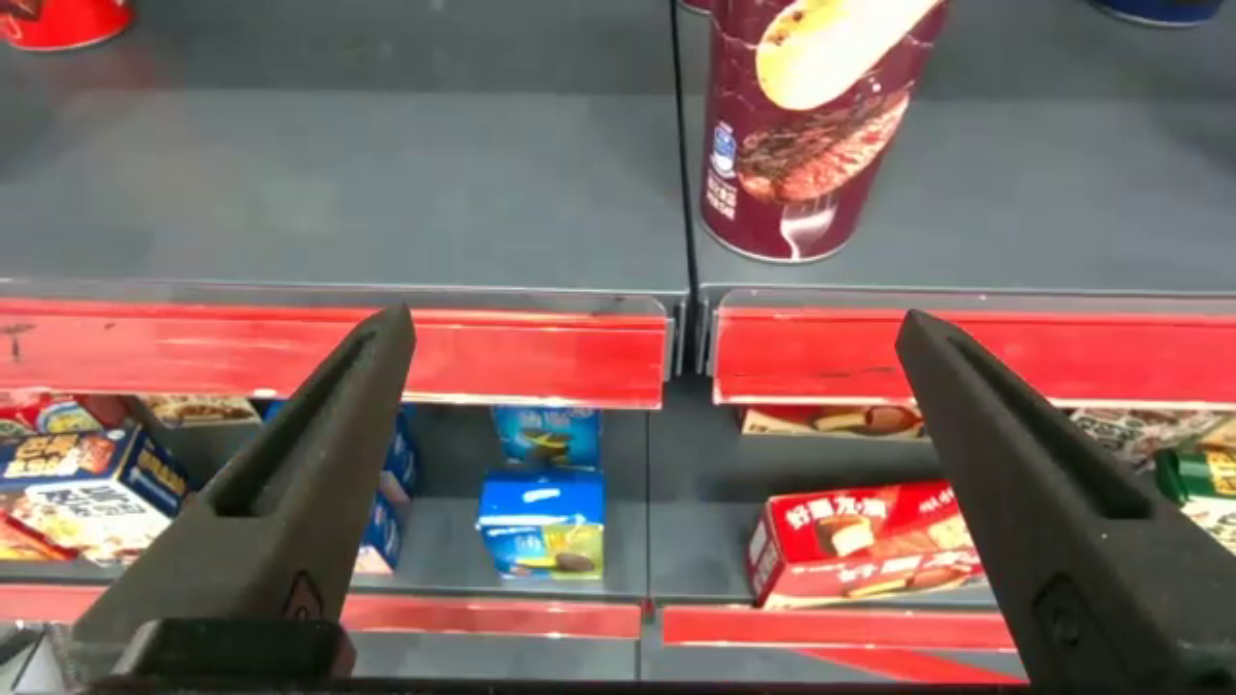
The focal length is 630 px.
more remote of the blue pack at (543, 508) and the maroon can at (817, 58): the blue pack
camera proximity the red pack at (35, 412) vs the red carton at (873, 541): the red carton
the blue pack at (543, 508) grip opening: 94 mm
